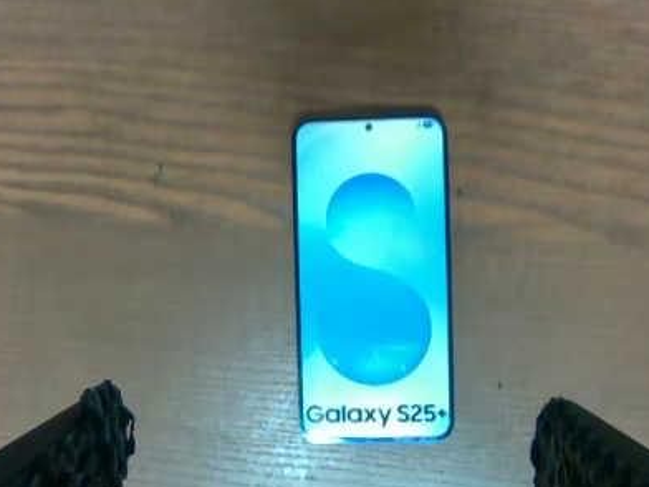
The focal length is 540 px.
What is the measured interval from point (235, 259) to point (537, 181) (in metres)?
0.156

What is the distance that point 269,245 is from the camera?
273 mm

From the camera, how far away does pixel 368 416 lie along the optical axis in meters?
0.263

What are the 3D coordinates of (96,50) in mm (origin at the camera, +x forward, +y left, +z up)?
(278, 118, 100)

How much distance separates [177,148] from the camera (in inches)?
10.85

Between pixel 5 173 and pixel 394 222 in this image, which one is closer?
pixel 394 222

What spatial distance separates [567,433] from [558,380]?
0.662 feet

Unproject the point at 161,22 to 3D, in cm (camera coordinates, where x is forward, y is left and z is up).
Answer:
(27.6, 8.4, 11.4)

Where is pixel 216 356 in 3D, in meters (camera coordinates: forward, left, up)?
(0.275, 0.055, -0.058)

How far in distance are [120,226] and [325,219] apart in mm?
107

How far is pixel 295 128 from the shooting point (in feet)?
0.893

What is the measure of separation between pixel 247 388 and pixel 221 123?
0.136m

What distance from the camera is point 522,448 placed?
26.8 centimetres

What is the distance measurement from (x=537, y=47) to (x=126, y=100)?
0.210 metres

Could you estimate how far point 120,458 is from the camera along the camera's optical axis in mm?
102

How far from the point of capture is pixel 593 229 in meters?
0.265

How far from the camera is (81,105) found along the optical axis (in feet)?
0.913

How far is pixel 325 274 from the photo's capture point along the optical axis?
0.864ft

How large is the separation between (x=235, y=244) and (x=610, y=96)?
0.201m
